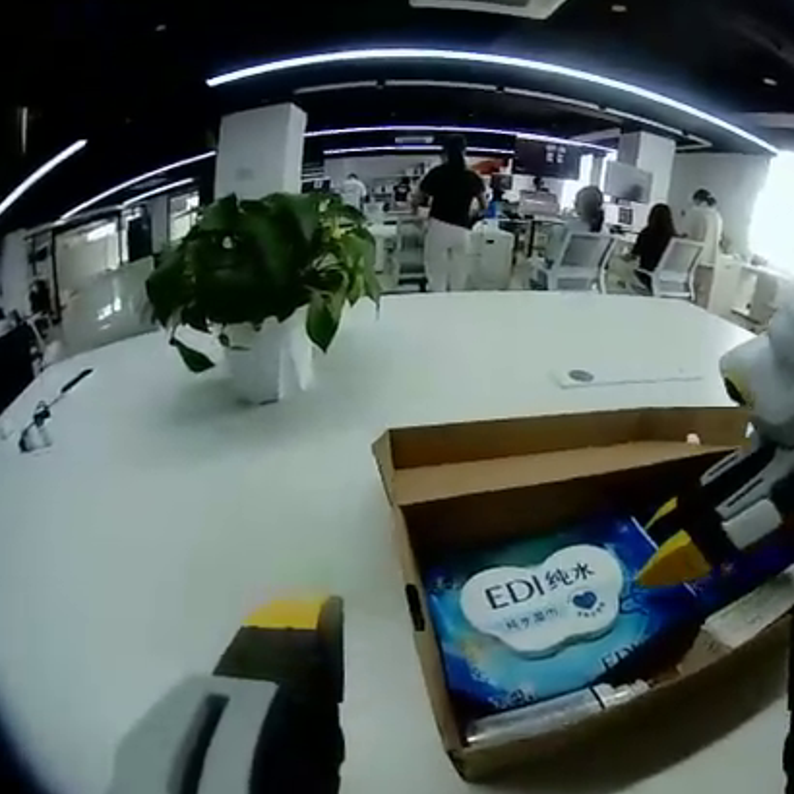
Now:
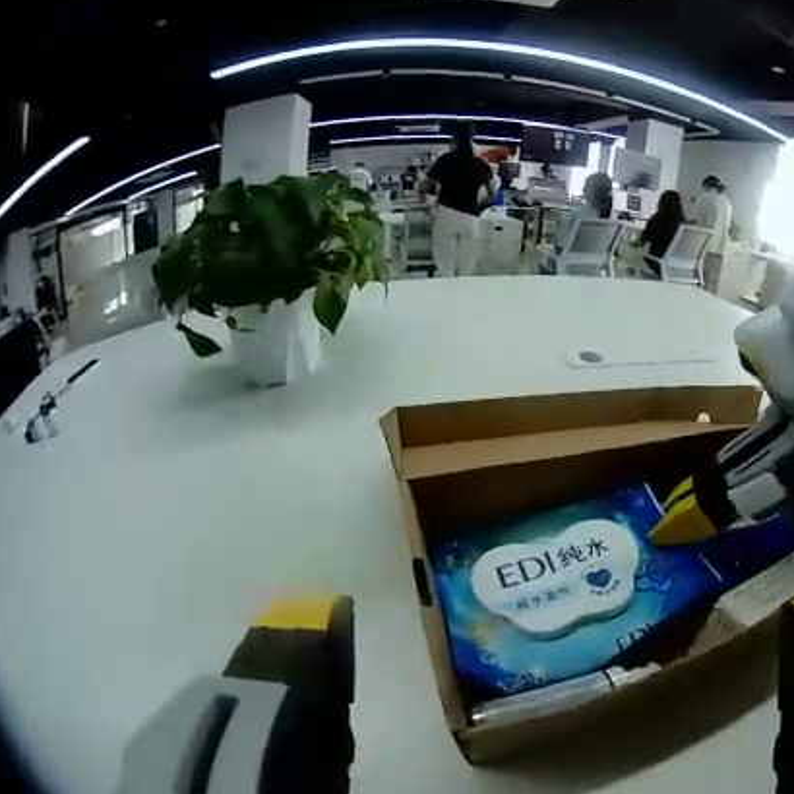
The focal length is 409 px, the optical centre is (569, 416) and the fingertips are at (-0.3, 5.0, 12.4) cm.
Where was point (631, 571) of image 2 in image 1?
[616, 593]
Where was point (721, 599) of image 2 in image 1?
[707, 620]
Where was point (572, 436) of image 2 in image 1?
[559, 459]
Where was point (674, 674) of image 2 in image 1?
[662, 694]
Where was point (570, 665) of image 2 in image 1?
[558, 683]
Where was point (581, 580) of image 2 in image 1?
[568, 602]
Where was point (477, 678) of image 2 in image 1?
[469, 695]
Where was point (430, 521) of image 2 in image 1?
[422, 546]
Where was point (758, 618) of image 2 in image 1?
[743, 639]
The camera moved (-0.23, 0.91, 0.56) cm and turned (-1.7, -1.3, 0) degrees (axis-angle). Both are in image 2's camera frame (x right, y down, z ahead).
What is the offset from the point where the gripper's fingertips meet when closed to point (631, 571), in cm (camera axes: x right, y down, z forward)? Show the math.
Same point in image 1: (616, 593)
Lens distortion: small
Corrected for the turn = (616, 593) rotated by (1.7, 1.3, 0) degrees = (625, 579)
Disparity in y = 579 - 571 = 8 px, too small to triangulate
Depth by eye ≈ 25.0 cm
Right of the camera ≈ 4.0 cm
Down from the camera ≈ 10.0 cm
From the fingertips = (right, down, depth) - fingertips = (4.0, 10.0, 25.0) - (-0.3, 5.0, 12.4) = (4.3, 5.0, 12.6) cm
Would closing now pinch that exact spot? no
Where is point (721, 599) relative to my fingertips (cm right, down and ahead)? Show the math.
Same point in image 1: (707, 620)
Lens distortion: too large to triangulate
Depth by eye ≈ 21.0 cm
Right of the camera ≈ 8.9 cm
Down from the camera ≈ 10.6 cm
From the fingertips = (right, down, depth) - fingertips = (8.9, 10.6, 21.0) - (-0.3, 5.0, 12.4) = (9.2, 5.6, 8.6) cm
Would closing now pinch that exact spot? no
